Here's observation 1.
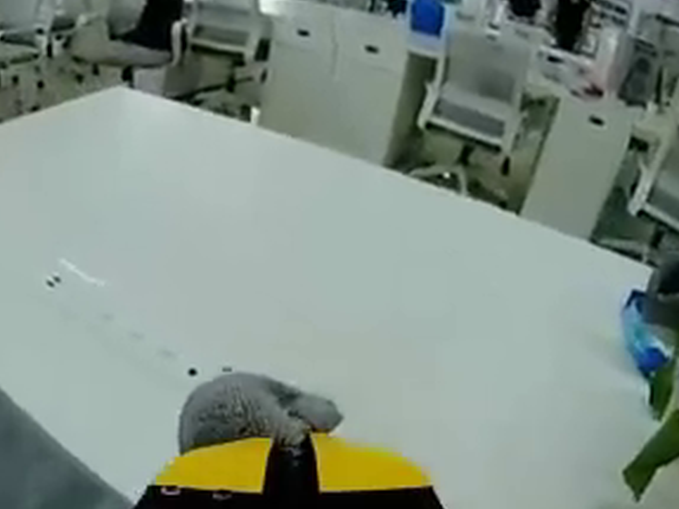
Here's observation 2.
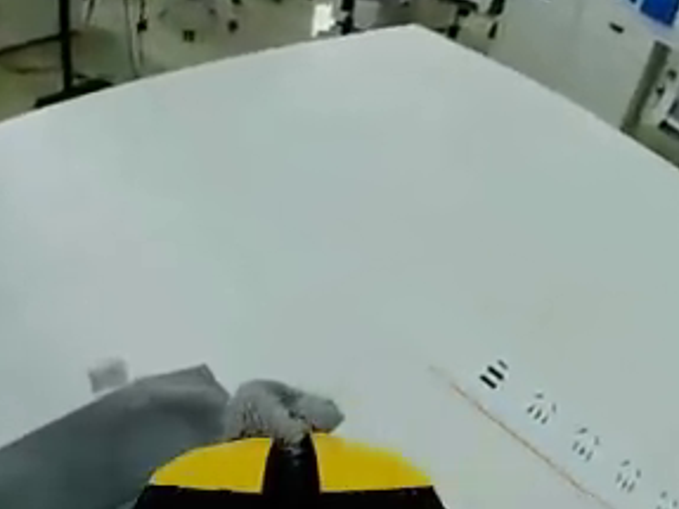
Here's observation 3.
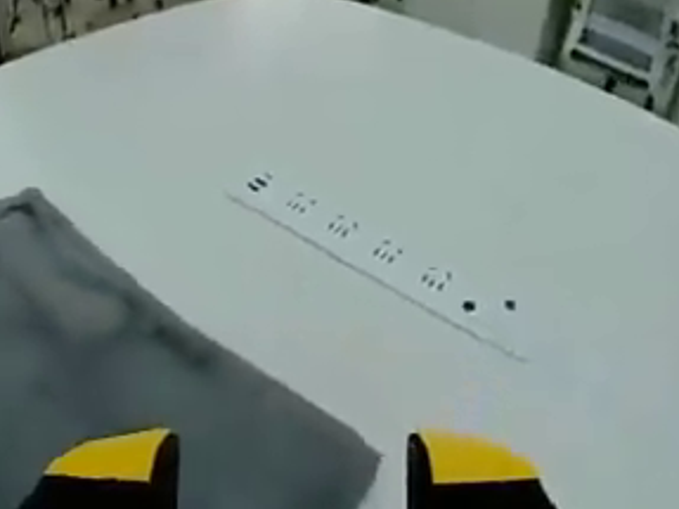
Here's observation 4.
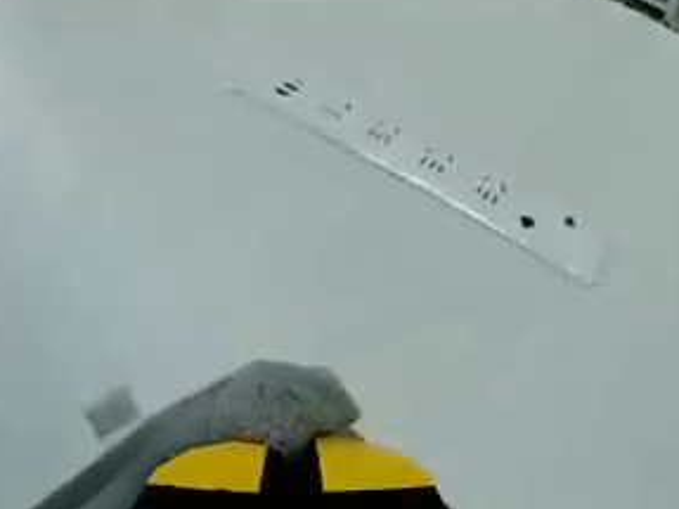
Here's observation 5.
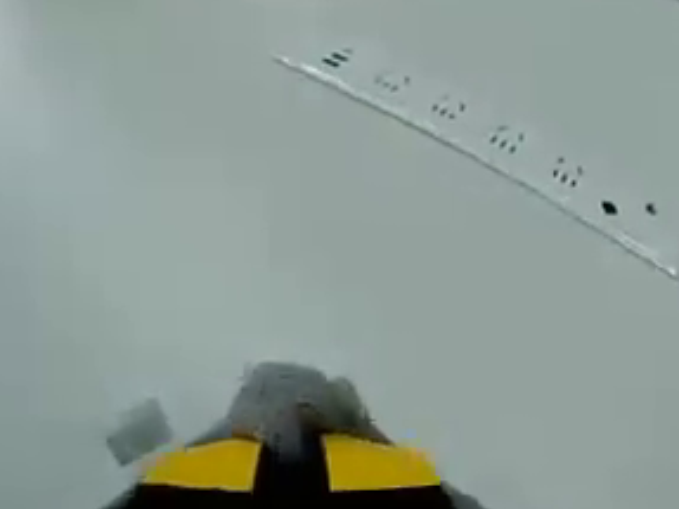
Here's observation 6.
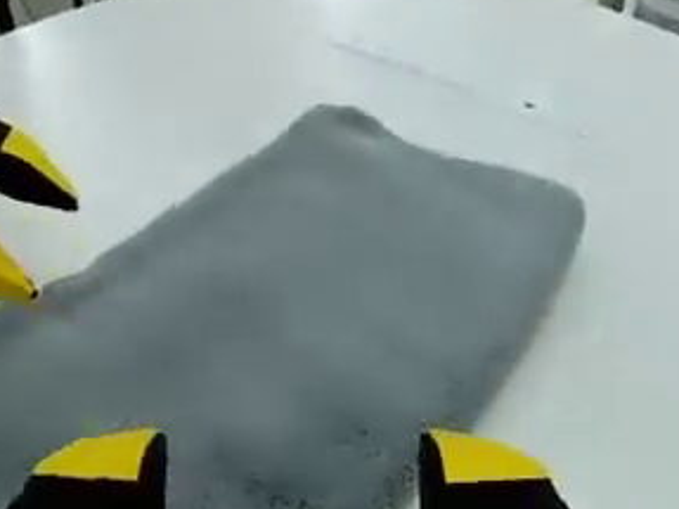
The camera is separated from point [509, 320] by 22.6 cm.
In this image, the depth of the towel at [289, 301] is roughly 23.6 cm.
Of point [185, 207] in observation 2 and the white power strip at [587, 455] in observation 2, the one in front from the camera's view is the white power strip at [587, 455] in observation 2.
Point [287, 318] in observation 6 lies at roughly 22.8 cm from the camera.
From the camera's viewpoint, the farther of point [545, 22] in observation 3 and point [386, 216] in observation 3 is point [545, 22] in observation 3.
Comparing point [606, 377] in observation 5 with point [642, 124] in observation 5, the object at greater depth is point [642, 124] in observation 5.
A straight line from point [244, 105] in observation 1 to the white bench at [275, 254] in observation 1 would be 269.3 cm long.
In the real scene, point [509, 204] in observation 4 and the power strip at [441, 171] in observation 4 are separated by 5.1 cm, point to point.
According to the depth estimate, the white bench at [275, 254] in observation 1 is 63.1 cm from the camera.
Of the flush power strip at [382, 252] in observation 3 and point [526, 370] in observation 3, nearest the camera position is point [526, 370] in observation 3.
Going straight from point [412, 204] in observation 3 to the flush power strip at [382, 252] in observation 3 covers 6.9 cm.
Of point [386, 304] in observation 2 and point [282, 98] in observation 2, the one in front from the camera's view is point [386, 304] in observation 2.
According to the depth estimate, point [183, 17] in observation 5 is 35.5 cm from the camera.
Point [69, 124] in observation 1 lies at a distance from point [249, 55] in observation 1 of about 198.9 cm.
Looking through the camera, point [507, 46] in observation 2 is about 235.0 cm away.
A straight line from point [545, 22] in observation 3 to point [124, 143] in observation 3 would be 229.4 cm long.
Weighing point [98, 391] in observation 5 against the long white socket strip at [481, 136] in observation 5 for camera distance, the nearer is point [98, 391] in observation 5.
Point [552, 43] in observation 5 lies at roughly 38.2 cm from the camera.
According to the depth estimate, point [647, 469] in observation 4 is 20.8 cm from the camera.
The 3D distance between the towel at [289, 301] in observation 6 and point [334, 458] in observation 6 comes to 8.1 cm.
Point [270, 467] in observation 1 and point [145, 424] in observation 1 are 32.8 cm apart.
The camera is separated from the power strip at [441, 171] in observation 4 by 32.6 cm.
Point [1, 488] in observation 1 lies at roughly 28.5 cm from the camera.
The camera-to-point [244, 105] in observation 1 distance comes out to 309.2 cm.
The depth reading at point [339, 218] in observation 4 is 29.0 cm.
